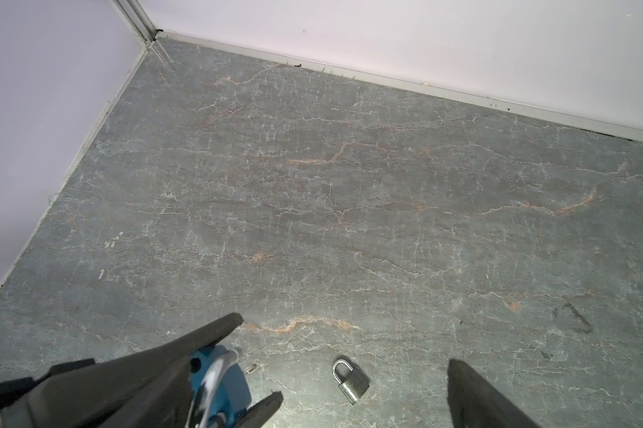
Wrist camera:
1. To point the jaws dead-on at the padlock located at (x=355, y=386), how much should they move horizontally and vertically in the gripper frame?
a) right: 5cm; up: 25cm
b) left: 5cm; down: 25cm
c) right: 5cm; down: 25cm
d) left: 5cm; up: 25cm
c) right: 5cm; down: 25cm
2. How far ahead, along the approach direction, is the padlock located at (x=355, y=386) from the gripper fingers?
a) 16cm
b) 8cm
a) 16cm
